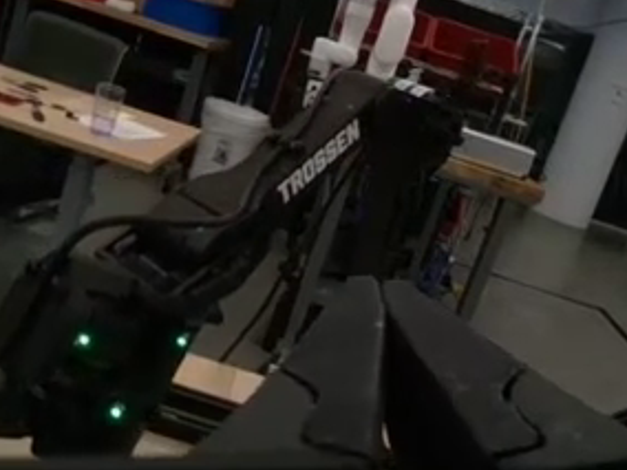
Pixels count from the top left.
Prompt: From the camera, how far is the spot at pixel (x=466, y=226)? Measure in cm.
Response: 335.8 cm from the camera.

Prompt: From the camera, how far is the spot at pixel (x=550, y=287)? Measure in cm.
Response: 501.0 cm from the camera.

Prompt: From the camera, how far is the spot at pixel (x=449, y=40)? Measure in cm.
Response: 445.6 cm from the camera.

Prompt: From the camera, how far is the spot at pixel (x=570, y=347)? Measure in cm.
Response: 399.1 cm from the camera.

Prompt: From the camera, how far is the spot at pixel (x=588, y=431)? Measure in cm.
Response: 6.3 cm from the camera.

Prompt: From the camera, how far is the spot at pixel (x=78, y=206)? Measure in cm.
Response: 241.0 cm from the camera.

